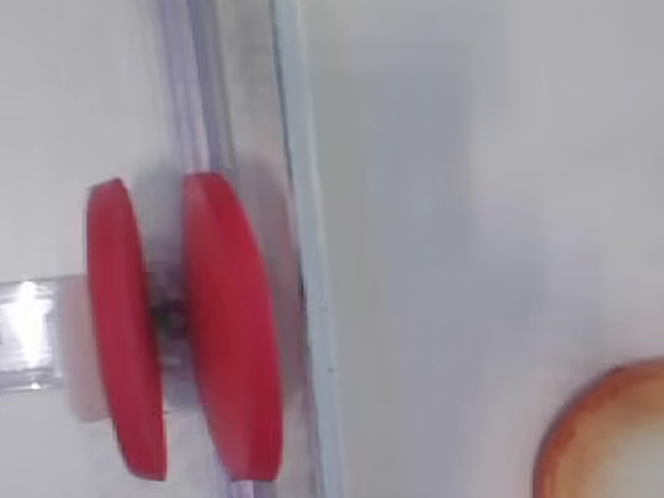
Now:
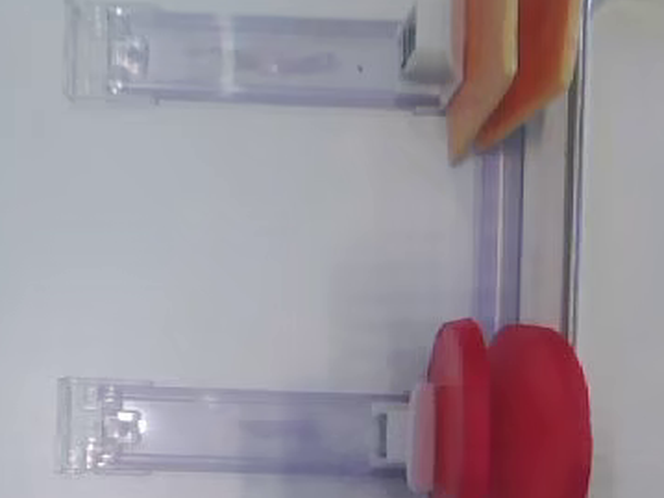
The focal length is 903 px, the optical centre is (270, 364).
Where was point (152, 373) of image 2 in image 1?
out of view
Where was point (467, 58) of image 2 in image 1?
out of view
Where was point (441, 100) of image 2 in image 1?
out of view
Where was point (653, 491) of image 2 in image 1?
[431, 349]
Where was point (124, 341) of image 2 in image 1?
out of view
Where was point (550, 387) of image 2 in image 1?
[220, 273]
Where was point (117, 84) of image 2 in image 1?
out of view
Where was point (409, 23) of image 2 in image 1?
out of view
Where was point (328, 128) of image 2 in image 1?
out of view
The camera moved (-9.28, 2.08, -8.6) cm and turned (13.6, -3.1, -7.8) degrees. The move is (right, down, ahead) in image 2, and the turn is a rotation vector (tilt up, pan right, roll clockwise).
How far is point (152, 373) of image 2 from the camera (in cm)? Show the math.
In image 1: out of view, so can't triangulate
Depth by eye ≈ 37.3 cm
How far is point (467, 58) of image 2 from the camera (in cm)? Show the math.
In image 1: out of view, so can't triangulate
Depth by eye ≈ 32.9 cm
